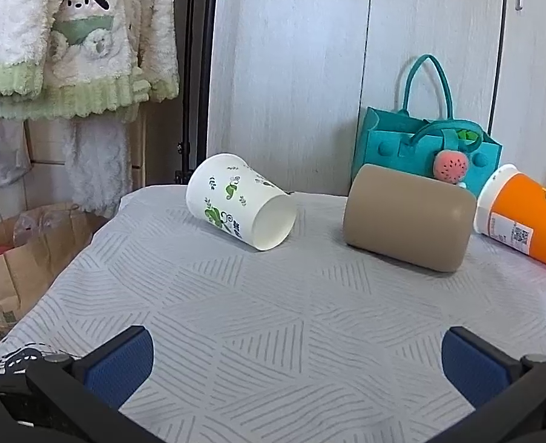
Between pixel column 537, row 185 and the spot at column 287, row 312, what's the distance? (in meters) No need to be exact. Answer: Looks like 0.30 m.
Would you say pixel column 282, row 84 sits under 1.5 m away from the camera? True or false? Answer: True
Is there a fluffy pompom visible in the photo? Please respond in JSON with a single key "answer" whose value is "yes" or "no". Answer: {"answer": "yes"}
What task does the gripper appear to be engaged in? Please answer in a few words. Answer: Picking up or arranging cups
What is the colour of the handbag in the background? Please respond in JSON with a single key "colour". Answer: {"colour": "teal"}
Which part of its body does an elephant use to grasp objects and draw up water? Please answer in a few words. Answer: Its trunk
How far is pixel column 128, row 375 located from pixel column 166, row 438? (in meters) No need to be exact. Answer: Roughly 0.08 m.
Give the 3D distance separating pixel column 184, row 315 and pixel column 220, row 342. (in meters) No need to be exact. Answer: Looks like 0.04 m.
